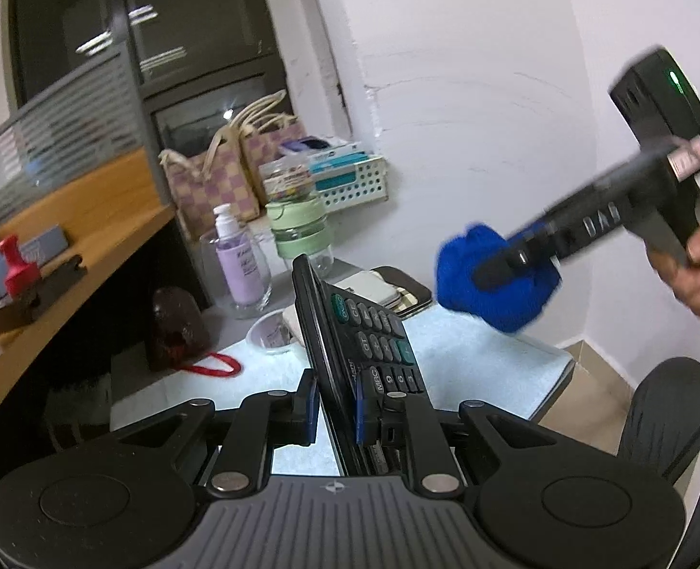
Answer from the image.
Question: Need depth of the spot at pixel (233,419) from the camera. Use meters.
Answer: about 0.08 meters

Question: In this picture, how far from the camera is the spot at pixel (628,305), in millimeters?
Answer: about 769 millimeters

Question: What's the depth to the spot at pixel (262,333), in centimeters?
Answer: about 42 centimeters

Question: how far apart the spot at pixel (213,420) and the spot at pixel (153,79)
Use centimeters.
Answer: about 169 centimeters

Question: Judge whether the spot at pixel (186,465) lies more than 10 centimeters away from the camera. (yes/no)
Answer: no

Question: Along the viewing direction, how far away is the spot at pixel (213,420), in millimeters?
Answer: about 87 millimeters

